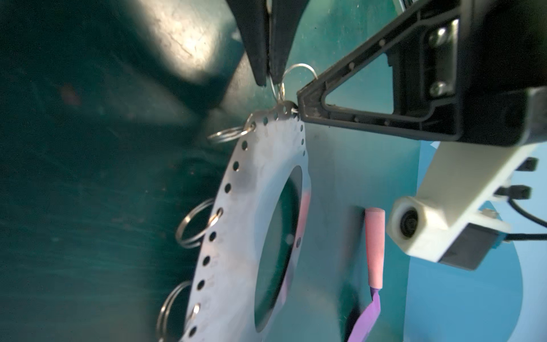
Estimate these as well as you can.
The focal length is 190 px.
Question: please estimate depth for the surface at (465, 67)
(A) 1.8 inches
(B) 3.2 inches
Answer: (B)

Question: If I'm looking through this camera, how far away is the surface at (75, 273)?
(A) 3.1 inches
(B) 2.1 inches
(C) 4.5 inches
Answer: (A)

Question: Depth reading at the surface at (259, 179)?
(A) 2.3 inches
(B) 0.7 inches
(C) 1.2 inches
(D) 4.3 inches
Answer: (D)

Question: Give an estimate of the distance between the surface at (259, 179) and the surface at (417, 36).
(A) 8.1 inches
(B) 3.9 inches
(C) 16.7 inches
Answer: (B)

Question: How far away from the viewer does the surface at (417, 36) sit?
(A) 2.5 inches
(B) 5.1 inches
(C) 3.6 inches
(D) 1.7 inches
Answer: (C)

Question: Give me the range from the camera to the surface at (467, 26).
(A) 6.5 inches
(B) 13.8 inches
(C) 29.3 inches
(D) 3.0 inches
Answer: (D)

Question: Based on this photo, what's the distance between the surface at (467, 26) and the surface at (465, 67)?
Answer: 0.6 inches

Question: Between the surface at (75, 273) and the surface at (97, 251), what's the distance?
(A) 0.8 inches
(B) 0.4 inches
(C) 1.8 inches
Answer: (B)

